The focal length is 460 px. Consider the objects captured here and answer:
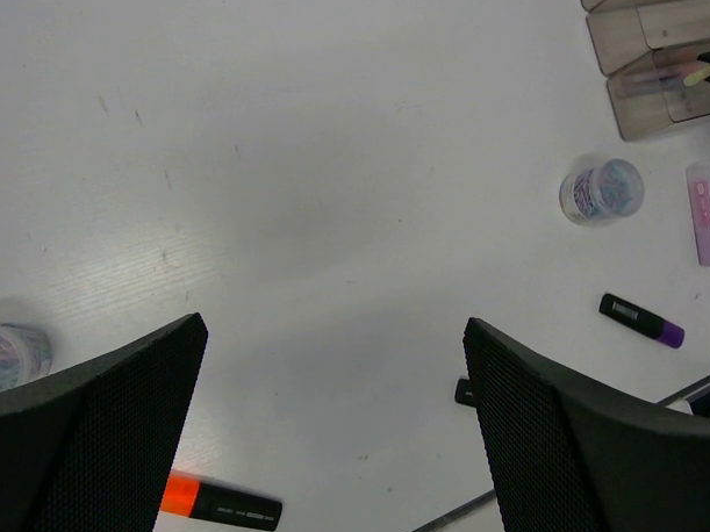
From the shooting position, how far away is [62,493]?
77mm

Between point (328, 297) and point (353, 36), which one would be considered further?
point (353, 36)

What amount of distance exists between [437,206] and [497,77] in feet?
0.531

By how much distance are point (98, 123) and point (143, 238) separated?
0.338 ft

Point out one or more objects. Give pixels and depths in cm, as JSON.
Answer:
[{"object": "worktop", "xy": [329, 164], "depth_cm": 42.6}]

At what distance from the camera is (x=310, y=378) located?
1.327 ft

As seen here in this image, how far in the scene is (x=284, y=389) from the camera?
15.64 inches

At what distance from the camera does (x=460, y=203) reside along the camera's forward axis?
0.460 metres

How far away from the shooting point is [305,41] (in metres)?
0.430

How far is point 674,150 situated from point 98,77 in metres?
0.622

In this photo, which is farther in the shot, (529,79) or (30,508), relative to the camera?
(529,79)

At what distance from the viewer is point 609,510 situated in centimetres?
6.7

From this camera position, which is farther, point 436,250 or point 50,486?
point 436,250

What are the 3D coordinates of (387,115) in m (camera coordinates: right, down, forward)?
(0.032, -0.147, 0.446)

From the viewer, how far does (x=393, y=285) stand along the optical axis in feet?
1.420

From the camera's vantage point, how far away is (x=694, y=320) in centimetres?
52.8

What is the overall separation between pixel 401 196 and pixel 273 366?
0.199 metres

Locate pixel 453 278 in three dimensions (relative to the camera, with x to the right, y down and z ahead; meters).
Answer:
(0.098, 0.012, 0.451)
